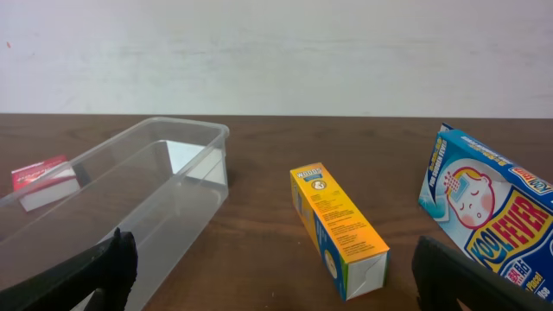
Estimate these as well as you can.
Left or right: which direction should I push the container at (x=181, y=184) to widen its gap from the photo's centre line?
left

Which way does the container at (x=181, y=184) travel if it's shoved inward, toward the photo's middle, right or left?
right

